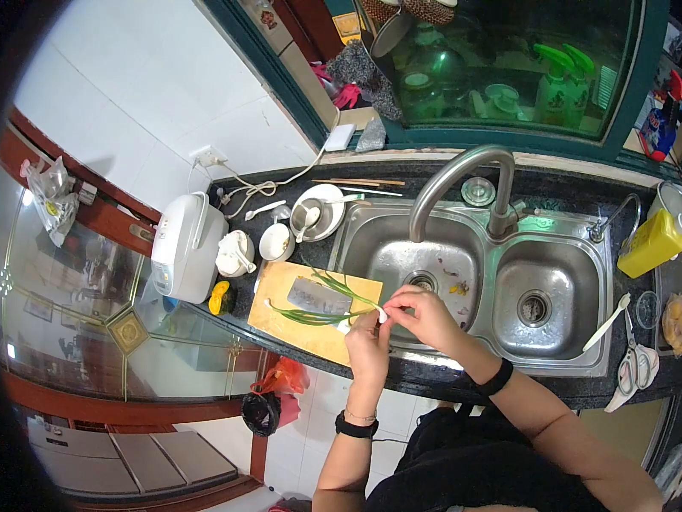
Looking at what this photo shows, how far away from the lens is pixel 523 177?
497 millimetres

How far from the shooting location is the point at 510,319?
0.590 meters

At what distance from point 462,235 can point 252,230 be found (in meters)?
0.660

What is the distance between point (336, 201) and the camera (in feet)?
2.272

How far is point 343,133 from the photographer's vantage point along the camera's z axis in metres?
0.664

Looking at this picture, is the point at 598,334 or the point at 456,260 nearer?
the point at 598,334

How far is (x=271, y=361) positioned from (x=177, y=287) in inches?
35.84

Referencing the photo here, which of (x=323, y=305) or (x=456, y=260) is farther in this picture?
(x=456, y=260)

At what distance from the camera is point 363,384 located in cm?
34.6

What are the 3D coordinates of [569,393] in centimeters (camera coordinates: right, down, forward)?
(45.7, 29.6, 32.7)

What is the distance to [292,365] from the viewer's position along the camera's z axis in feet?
4.614

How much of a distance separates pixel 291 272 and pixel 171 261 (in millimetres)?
400

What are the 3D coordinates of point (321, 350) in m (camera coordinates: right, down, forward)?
(-0.050, 0.224, 0.600)

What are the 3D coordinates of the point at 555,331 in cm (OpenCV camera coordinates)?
(56.8, 21.1, 50.8)

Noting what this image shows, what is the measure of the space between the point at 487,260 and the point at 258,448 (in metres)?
1.781

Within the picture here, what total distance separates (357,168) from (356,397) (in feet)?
1.864

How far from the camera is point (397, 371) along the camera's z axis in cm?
51.9

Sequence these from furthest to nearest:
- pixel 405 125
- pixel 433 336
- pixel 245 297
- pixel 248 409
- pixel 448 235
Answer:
pixel 248 409 > pixel 245 297 > pixel 448 235 > pixel 405 125 > pixel 433 336

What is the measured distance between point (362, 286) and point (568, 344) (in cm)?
58.4

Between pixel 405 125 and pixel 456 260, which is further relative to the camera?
pixel 456 260

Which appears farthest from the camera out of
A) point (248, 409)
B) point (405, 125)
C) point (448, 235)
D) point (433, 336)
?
point (248, 409)

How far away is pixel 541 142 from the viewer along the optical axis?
412 millimetres

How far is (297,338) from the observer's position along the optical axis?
0.638 m
